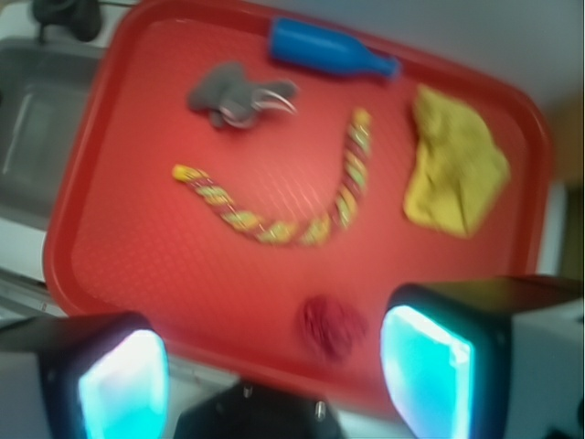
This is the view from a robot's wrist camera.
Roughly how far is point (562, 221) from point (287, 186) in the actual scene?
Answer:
~10.5 in.
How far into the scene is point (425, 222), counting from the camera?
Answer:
~9.7 in.
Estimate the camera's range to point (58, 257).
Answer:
~9.3 in.
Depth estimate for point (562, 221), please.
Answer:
~10.3 in.
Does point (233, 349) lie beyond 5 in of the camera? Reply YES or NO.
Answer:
YES.
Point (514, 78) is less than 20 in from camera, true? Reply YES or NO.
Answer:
YES.
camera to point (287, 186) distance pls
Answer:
~9.7 in.
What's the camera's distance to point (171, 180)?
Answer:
~9.7 in.
